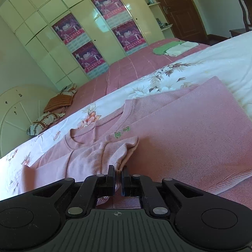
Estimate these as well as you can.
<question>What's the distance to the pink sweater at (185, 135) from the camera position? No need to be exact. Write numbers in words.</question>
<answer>Seven inches.</answer>
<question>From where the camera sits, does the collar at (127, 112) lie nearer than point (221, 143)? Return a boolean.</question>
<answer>False</answer>
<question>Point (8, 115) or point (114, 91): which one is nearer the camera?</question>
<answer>Point (114, 91).</answer>
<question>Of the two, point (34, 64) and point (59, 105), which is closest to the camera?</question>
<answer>Point (59, 105).</answer>
